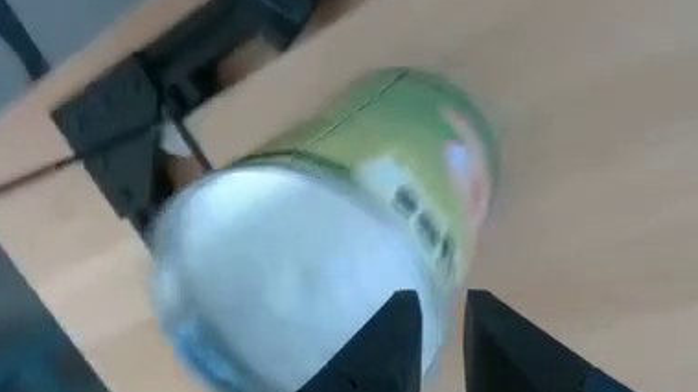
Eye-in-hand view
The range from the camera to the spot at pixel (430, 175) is one hundred fifty-four millimetres.
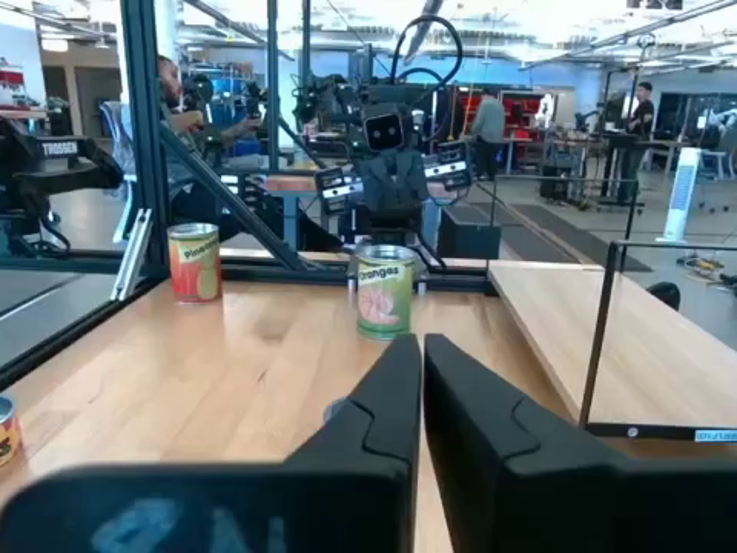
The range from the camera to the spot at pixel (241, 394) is four hundred seventy-three millimetres.
